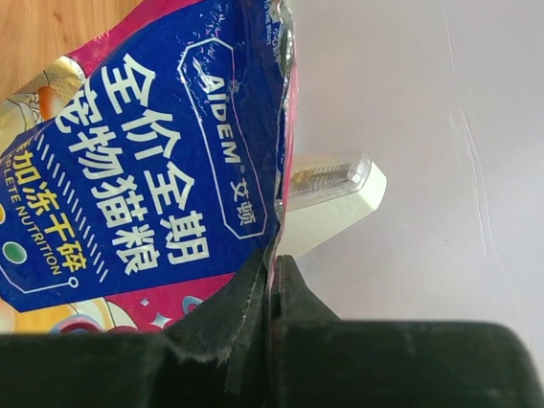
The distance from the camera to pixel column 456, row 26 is 0.402 metres.
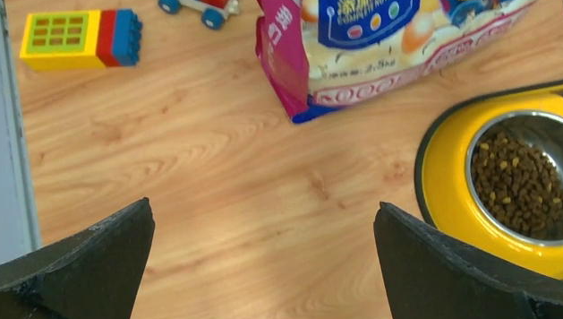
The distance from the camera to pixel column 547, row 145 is 0.427 metres.
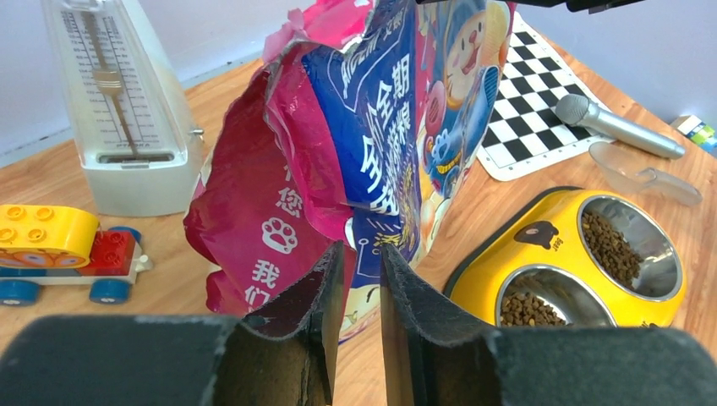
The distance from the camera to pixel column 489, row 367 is 0.033 metres.
